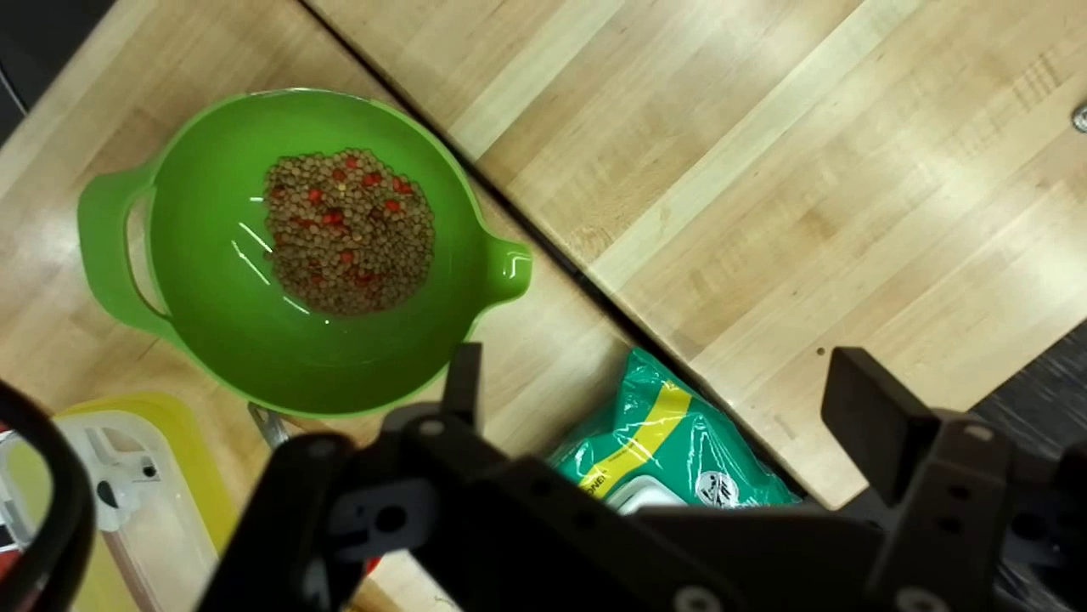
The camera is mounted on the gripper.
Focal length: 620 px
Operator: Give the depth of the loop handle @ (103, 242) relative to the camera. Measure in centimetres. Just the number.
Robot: 33.4
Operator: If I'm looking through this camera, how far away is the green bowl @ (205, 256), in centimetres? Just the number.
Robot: 36.9
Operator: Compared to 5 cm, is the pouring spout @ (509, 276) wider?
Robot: No.
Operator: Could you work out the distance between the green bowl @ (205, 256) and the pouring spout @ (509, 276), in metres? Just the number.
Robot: 0.182
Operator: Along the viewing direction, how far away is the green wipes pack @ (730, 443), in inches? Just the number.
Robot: 17.1
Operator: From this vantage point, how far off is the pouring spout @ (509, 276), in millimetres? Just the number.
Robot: 353
